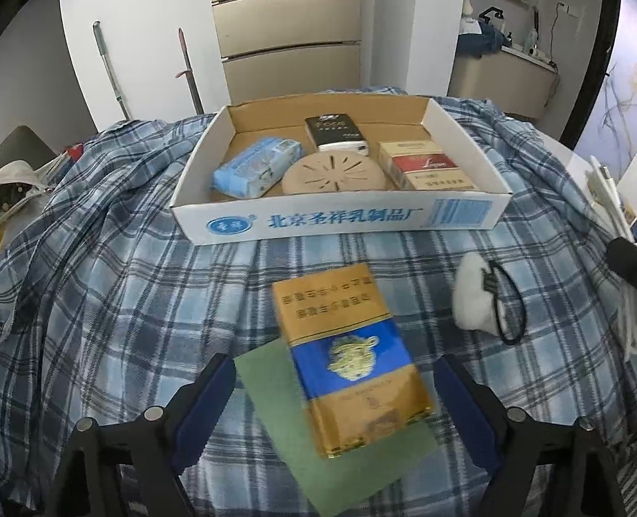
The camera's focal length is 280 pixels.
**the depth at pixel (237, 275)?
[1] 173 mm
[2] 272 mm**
[1]

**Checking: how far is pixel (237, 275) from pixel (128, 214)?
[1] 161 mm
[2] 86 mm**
[1]

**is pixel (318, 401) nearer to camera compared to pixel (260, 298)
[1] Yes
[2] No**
[1]

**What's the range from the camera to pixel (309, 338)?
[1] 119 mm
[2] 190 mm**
[1]

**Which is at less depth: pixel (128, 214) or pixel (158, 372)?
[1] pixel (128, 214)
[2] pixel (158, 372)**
[2]

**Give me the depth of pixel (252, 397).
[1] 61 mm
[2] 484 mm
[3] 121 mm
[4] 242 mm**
[3]

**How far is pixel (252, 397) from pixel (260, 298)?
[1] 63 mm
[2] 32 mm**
[1]

